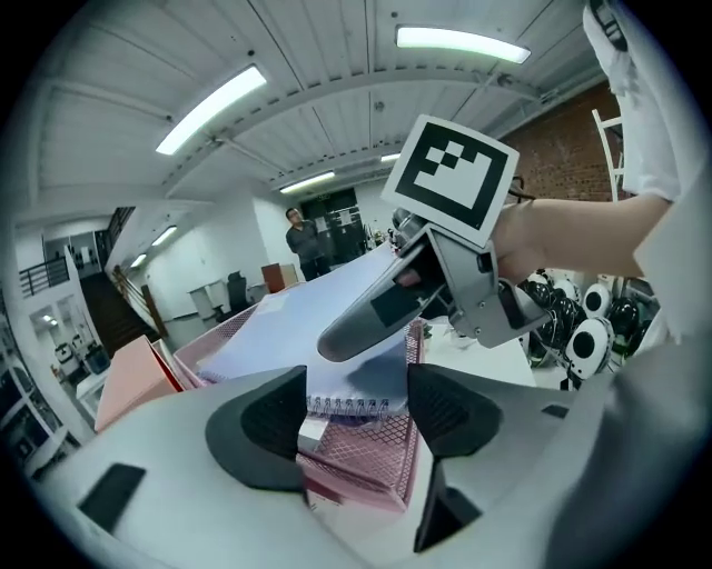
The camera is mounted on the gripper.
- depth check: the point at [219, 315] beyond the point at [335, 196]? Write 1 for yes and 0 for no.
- 0
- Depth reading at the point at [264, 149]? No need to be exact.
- Approximately 2.1 metres.
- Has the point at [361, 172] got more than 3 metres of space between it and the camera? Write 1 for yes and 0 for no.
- 1
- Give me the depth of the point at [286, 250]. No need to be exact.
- Estimated at 3.8 metres.
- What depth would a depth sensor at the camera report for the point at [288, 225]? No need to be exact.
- It's roughly 4.1 metres from the lens.
